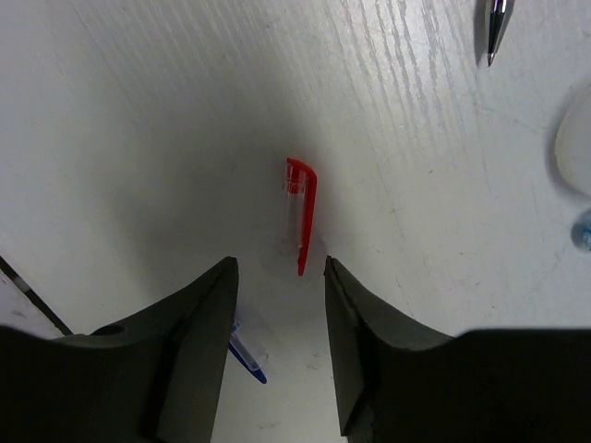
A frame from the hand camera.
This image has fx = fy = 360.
Question: Check whether the small red cap at (307, 212) lies at a greater depth than the small blue cap at (247, 355). Yes or no?
Answer: No

Question: how far is the small red cap at (307, 212) from the small blue cap at (247, 355) in real life
Answer in centimetres.
Answer: 8.4 centimeters

Question: Now determine: the spot at pixel (138, 66) or the spot at pixel (171, 207), which is farther from the camera?
Answer: The spot at pixel (171, 207)

Question: What depth would a depth sensor at the camera report for the spot at pixel (492, 184) in centimetres?
Answer: 14.2 centimeters

Question: For this image, determine the depth of the spot at pixel (436, 281). Answer in centimetres.
Answer: 16.1 centimeters

Question: distance from camera to the spot at pixel (511, 188) in centimetres?
Answer: 14.2 centimeters

Question: Tell me the distance from the camera to the spot at pixel (542, 50). Answer in centimetres.
Answer: 12.1 centimeters

